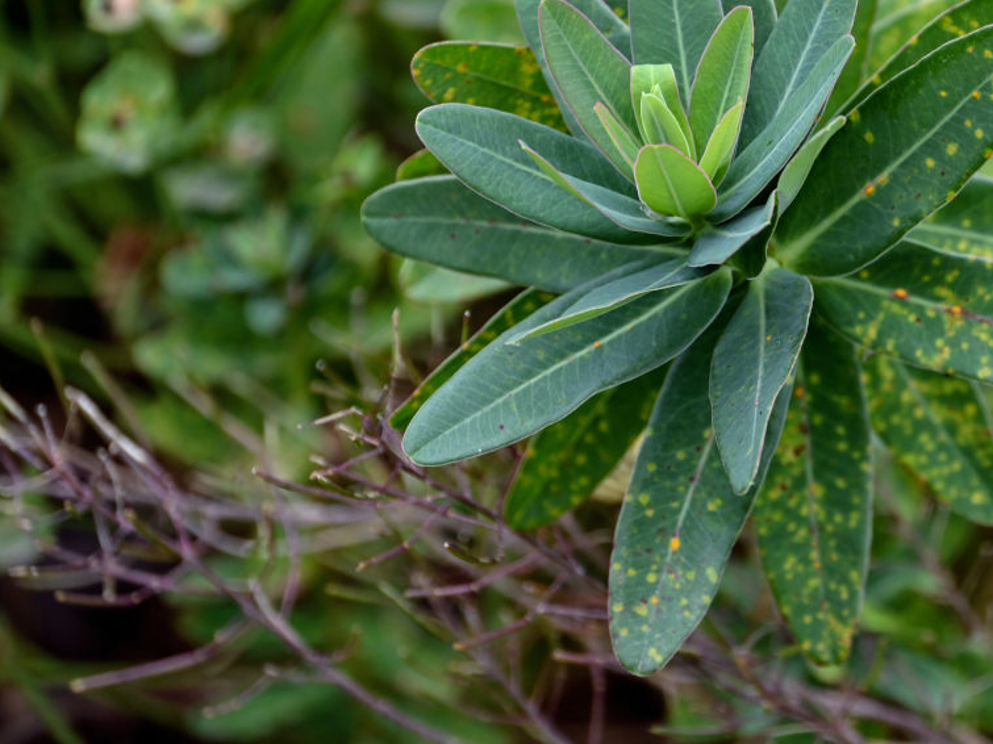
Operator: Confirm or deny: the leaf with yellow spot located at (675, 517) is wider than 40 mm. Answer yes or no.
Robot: No
